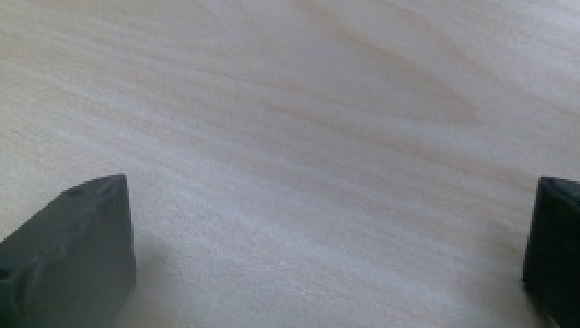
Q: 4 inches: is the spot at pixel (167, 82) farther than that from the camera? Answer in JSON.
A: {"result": true}
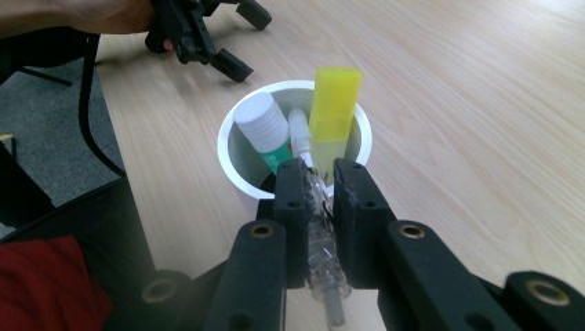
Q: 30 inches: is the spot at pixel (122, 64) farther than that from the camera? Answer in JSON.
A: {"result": false}
